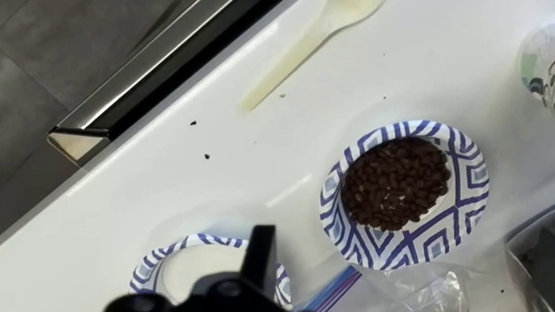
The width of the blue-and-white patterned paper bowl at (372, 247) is fifteen centimetres.
